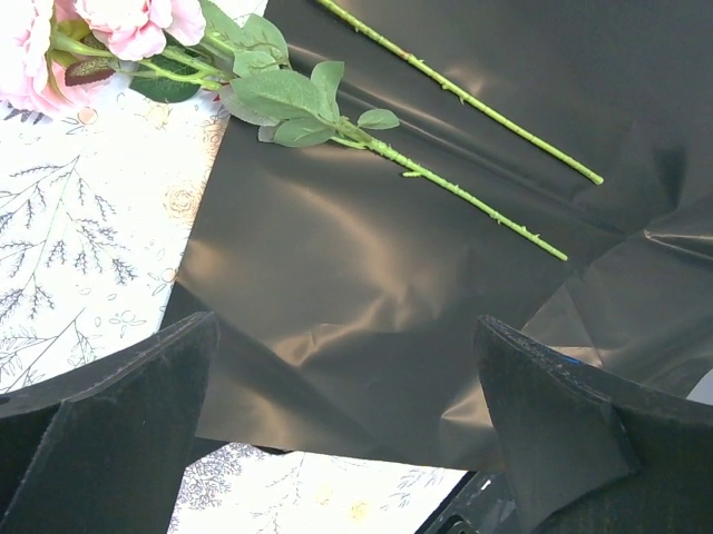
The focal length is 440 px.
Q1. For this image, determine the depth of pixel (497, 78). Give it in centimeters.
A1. 35cm.

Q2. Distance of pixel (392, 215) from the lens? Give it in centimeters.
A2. 33cm.

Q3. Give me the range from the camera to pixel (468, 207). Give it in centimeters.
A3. 35cm.

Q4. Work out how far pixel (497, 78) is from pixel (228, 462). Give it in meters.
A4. 0.36m.

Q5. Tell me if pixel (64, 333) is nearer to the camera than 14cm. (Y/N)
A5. N.

